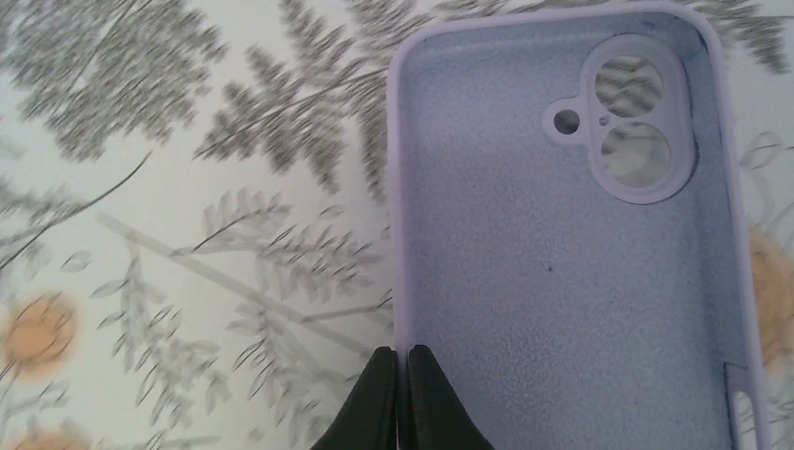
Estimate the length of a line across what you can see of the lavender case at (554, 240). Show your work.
Actual size: about 8.6 cm
Opposite edges: (397, 256), (744, 221)
Apparent size = sqrt((744 - 397)^2 + (256 - 221)^2) = 349 px
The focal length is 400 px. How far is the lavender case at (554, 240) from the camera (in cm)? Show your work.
Distance = focal length * actual size / apparent size = 400 * 8.6 / 349 = 9.9 cm
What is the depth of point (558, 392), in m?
0.10
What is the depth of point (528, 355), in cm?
9.9
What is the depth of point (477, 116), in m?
0.11
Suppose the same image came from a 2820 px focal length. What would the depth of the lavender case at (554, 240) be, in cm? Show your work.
Distance = focal length * actual size / apparent size = 2820 * 8.6 / 349 = 69.5 cm
